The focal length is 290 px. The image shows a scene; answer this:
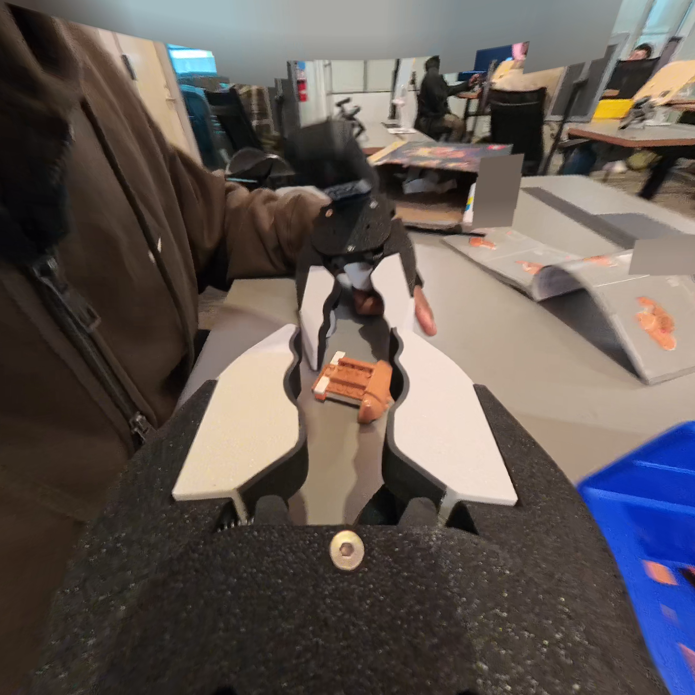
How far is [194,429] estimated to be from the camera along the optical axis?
7.5cm

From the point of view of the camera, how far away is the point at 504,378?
25.9 cm

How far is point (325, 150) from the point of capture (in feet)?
0.59

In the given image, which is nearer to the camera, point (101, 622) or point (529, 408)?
point (101, 622)

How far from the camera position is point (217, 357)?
0.29 metres

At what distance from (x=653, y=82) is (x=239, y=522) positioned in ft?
10.91

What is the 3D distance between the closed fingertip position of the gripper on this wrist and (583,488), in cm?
13.9

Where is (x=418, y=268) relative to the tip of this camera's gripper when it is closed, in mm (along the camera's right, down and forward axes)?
(100, -101, 262)

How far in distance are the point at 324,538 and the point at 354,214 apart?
0.837 ft

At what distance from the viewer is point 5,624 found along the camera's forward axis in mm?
114

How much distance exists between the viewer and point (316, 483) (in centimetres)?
19.7

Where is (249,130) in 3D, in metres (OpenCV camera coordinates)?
(-0.591, -1.304, 1.755)

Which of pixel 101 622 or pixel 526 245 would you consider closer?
pixel 101 622

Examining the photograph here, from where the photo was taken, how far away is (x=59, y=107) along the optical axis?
0.418ft

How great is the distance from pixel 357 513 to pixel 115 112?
1.100 feet

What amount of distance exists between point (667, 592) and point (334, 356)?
0.24 metres

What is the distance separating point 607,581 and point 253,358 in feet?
0.33

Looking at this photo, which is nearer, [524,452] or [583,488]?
[524,452]

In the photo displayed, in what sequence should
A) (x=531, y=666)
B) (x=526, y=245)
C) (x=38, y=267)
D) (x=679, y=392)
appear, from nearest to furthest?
(x=531, y=666), (x=38, y=267), (x=679, y=392), (x=526, y=245)

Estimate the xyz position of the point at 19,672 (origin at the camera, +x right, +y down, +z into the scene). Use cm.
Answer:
(-13.3, 13.1, 11.8)

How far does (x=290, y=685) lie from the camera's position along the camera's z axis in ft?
0.12

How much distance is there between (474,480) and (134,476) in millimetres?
76

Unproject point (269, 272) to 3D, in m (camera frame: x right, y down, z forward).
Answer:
(-0.104, -0.101, 0.389)

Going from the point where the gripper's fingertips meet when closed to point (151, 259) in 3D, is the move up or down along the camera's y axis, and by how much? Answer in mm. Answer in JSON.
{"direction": "up", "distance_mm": 59}

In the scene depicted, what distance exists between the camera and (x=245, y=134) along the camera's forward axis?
1.80 m

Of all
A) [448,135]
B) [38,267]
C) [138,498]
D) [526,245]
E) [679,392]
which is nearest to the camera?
[138,498]

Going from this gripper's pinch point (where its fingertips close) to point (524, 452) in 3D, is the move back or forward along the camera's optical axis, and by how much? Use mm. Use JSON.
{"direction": "back", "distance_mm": 72}
